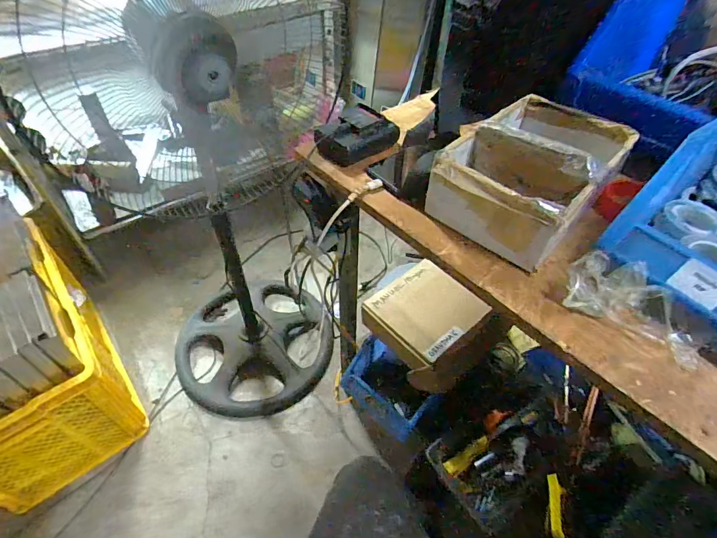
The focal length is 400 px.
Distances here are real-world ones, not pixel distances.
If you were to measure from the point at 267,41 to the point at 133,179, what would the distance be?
2.348 feet

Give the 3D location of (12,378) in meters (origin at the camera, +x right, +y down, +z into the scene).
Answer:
(-0.666, 0.210, 0.765)

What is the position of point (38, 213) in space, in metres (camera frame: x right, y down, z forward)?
(-1.046, -0.180, 1.297)

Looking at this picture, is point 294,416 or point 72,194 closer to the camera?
point 294,416

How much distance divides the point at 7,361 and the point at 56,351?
0.074m

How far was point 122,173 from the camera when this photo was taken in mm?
1438

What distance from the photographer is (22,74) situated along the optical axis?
55.08 inches

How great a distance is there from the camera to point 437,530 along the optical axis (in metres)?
0.797

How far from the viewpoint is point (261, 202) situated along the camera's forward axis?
5.889 ft

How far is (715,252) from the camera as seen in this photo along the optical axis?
40.4 centimetres

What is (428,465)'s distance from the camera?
0.808m

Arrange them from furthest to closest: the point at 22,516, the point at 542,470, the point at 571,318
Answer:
1. the point at 22,516
2. the point at 542,470
3. the point at 571,318

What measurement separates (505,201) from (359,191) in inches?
7.11

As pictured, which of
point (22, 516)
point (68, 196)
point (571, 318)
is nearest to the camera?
point (571, 318)

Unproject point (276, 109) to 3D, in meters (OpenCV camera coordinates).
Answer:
(-0.337, -0.654, 1.631)

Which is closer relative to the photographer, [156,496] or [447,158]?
[447,158]

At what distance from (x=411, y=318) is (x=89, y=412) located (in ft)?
2.595

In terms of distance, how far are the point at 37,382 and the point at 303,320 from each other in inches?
26.05

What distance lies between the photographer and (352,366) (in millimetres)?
933

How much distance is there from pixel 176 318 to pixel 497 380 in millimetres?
1058

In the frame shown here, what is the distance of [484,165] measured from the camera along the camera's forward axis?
0.481 meters

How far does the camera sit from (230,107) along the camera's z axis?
1.590 meters

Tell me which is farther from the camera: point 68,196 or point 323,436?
point 68,196
